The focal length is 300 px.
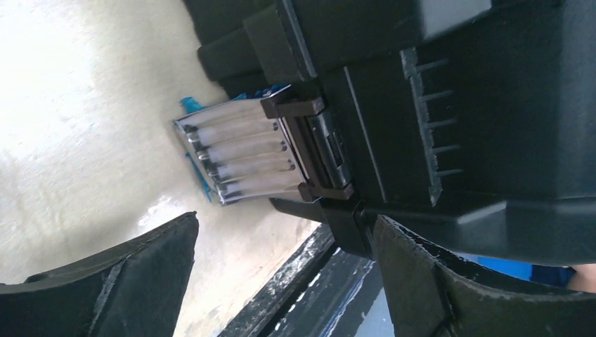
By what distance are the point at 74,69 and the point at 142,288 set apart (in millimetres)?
121

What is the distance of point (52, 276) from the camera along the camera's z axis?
0.075m

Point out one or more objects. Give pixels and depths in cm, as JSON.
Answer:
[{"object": "ribbed latch", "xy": [242, 158], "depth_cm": 17.5}]

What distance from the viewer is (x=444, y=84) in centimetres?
11.2

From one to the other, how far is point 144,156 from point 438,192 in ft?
0.525

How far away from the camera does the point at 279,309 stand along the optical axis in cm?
27.0

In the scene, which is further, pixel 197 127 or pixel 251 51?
pixel 197 127

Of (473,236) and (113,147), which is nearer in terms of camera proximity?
(473,236)

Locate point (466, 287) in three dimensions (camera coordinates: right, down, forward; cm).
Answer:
(3.9, 2.7, 6.8)

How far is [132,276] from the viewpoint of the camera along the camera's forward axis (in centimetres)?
8.8

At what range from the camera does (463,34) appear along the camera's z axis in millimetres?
101

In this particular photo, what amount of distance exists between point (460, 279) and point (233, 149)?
5.18 inches

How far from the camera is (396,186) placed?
5.35 inches

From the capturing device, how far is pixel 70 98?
0.493ft

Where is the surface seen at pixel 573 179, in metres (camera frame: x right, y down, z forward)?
(0.102, 0.004, 0.108)

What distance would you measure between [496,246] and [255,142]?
0.124 m

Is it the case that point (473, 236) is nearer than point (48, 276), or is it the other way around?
point (48, 276)

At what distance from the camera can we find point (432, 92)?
0.376 ft
